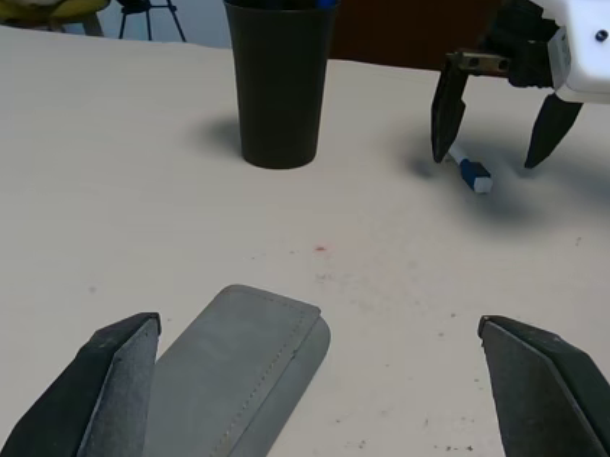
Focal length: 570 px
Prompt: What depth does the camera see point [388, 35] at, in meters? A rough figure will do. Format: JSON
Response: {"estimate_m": 2.03}

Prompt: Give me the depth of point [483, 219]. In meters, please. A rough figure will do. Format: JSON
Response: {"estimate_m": 0.38}

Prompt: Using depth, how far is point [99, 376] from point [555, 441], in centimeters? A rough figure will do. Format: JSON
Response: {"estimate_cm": 7}

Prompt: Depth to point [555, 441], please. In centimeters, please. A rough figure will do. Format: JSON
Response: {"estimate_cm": 9}

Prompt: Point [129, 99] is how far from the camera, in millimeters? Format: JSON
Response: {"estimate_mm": 563}

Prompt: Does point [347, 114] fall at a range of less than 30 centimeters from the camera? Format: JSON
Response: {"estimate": false}

